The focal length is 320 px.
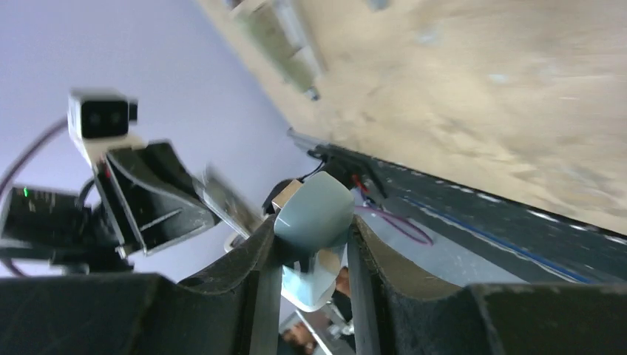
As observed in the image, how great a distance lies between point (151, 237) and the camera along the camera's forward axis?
285 millimetres

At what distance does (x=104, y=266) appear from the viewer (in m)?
0.351

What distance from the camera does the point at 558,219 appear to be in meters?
0.215

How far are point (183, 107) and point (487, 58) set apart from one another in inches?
26.27

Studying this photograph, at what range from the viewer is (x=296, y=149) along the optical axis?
0.820 meters

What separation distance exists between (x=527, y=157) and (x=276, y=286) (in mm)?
173

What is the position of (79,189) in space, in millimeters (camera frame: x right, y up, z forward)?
(-504, -16, 667)

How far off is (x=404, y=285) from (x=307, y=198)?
0.183 ft

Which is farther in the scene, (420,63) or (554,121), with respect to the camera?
(420,63)

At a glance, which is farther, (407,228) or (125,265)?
(407,228)

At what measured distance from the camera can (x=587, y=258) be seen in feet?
0.707

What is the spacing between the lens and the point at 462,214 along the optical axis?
1.073ft

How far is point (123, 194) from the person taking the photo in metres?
0.284

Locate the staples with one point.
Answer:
(229, 200)

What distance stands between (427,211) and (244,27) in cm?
28.2

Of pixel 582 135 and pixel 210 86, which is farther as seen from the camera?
pixel 210 86

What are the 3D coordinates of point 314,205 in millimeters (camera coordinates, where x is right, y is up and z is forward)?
(-2, -9, 118)

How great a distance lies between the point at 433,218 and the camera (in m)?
0.381
